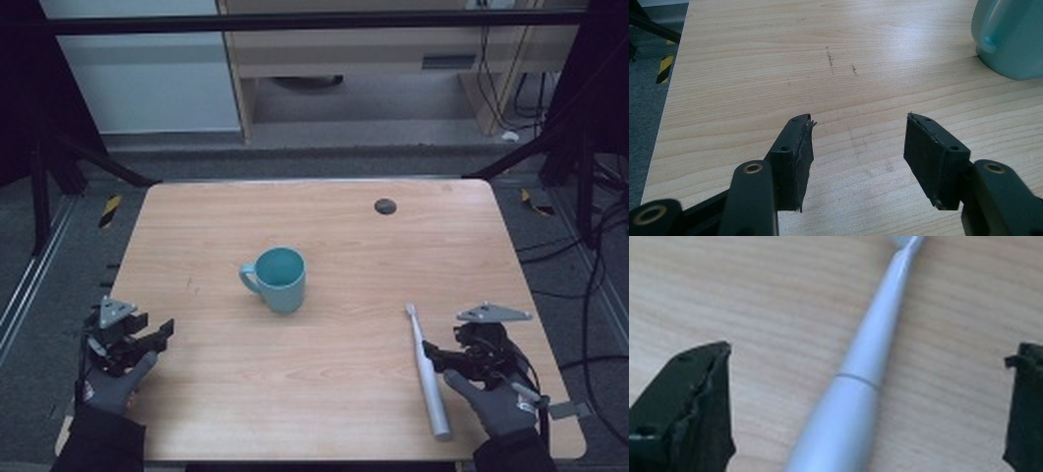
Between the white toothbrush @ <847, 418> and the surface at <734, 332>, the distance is 6 cm.
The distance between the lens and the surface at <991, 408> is 18 cm.
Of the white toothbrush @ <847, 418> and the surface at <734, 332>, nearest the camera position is the white toothbrush @ <847, 418>.
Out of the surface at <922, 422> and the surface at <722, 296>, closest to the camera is the surface at <922, 422>.
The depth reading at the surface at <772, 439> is 18 cm.
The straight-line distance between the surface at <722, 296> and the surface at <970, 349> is 10 cm.
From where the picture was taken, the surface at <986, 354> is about 19 cm away.
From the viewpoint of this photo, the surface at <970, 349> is 19 cm away.
